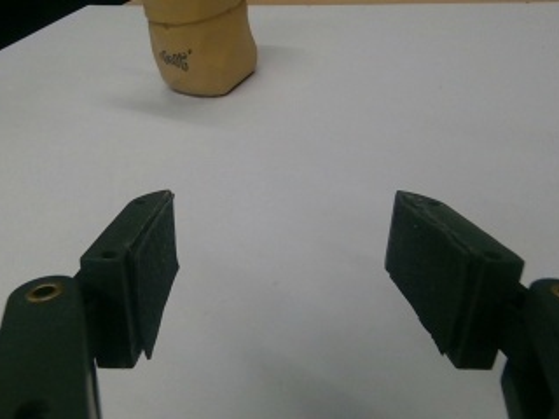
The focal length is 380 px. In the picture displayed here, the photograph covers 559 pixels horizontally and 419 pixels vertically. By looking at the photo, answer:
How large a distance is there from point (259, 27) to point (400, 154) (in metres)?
0.26

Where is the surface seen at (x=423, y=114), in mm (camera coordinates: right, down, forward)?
(88, -58, 239)

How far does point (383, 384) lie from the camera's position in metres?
0.13

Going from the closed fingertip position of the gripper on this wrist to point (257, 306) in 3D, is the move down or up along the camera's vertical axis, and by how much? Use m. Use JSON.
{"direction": "down", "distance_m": 0.035}

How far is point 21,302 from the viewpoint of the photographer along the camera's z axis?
63 mm

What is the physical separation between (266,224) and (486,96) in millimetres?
162

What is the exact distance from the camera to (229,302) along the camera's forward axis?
0.540 feet

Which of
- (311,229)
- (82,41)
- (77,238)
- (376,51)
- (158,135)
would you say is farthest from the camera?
(82,41)

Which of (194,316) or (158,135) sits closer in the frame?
(194,316)

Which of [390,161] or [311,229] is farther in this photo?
[390,161]

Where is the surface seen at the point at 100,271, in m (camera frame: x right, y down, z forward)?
(-0.034, 0.012, 0.069)

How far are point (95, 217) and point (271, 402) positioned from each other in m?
0.15

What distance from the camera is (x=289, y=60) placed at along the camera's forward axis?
0.33 metres

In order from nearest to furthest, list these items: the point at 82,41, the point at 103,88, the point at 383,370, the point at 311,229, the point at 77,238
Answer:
1. the point at 383,370
2. the point at 311,229
3. the point at 77,238
4. the point at 103,88
5. the point at 82,41

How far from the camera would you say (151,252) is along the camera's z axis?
8.2 cm

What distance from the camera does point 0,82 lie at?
41.4 centimetres

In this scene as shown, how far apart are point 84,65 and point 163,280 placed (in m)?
0.41

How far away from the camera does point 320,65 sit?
31.0cm

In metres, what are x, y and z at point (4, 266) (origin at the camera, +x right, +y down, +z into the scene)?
(-0.154, 0.032, 0.200)

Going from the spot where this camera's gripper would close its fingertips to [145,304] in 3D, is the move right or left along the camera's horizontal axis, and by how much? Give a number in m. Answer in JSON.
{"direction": "left", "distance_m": 0.029}

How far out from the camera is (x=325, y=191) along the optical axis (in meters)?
0.20

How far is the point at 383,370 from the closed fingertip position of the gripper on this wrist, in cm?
6.6

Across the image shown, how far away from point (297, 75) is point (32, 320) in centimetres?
27.9

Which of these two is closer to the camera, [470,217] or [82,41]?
[470,217]

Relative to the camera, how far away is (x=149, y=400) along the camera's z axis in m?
0.14

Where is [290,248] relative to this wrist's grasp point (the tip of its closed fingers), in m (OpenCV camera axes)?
(0.004, 0.012, 0.068)

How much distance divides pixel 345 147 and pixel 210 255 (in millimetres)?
103
